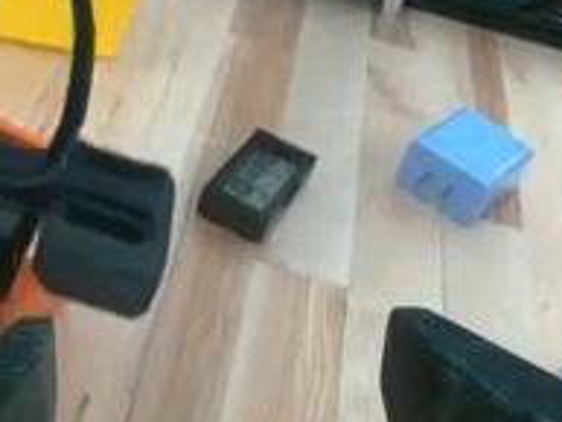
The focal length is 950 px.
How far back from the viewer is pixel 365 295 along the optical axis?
0.429 m

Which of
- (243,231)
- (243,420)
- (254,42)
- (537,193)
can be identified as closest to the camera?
(243,420)

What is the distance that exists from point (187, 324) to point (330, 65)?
0.790ft

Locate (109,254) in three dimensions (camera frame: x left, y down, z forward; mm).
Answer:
(43, 11, 230)

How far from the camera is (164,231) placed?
240 millimetres

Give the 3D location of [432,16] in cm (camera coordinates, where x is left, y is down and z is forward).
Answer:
(-10.0, -13.3, 66.2)

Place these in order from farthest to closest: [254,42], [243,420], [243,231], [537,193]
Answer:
[254,42]
[537,193]
[243,231]
[243,420]

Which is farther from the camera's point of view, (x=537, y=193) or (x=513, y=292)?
(x=537, y=193)

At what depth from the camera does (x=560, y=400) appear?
0.281 feet

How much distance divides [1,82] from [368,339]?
226mm

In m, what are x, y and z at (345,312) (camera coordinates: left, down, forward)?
(-0.026, 0.044, 0.417)

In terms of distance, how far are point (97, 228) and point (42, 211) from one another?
0.015m

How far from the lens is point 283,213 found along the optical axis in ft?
1.491

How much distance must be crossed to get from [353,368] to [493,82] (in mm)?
279

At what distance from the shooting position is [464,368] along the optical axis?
0.302 ft

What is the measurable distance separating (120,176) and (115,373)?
0.130 metres

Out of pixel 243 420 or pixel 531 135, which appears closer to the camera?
pixel 243 420

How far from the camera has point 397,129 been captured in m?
0.540

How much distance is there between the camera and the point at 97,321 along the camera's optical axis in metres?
0.373

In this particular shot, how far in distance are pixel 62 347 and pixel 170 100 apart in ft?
0.609

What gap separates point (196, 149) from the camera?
47.5 centimetres

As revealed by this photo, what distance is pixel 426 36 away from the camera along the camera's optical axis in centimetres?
63.8

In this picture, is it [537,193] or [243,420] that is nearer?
[243,420]
